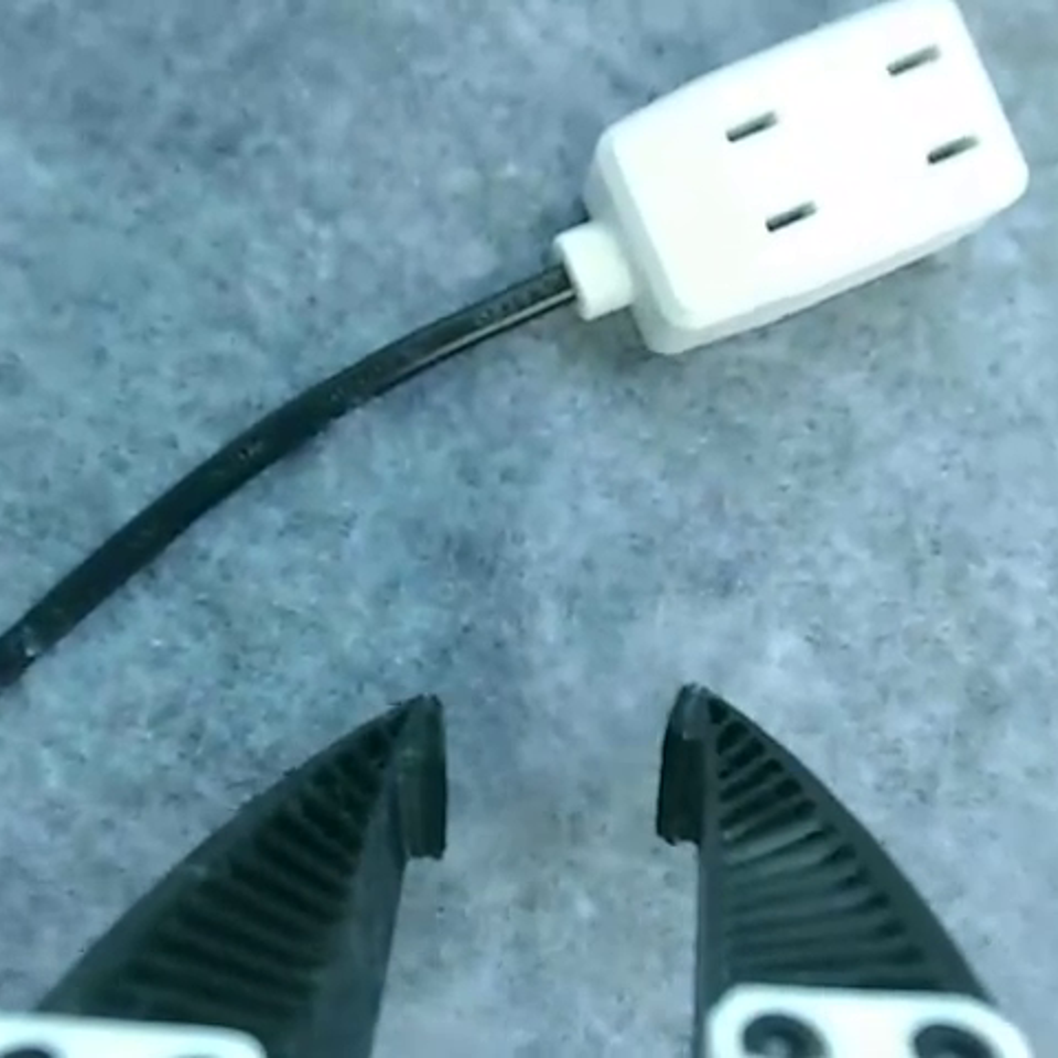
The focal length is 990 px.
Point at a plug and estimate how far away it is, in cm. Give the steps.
Location: (812, 166)
Edges: (569, 271), (993, 90)
Size in pixels = √((993 - 569)² + (271 - 90)²) = 461 px
Actual size ≈ 5.6 cm
Distance from the camera = focal length · actual size / size in pixels = 990 · 5.6 / 461 = 12.0 cm
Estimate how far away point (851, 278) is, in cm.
12.6
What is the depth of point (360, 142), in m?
0.128
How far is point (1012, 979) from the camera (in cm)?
13.8
